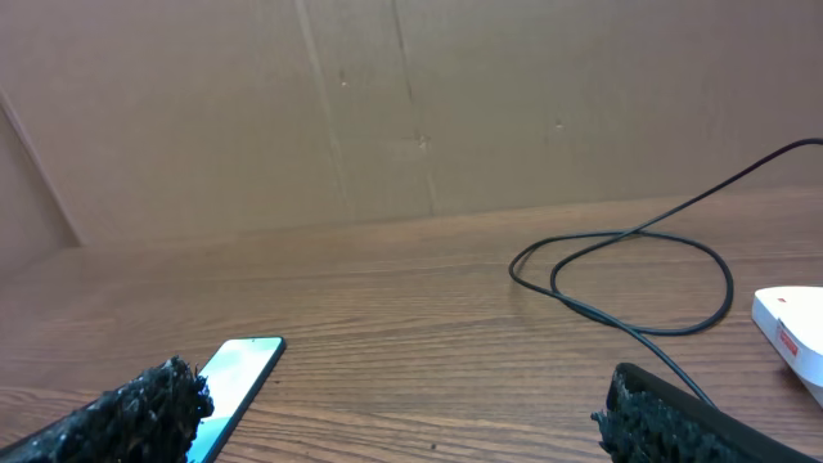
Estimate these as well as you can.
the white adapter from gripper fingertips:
0.35 metres
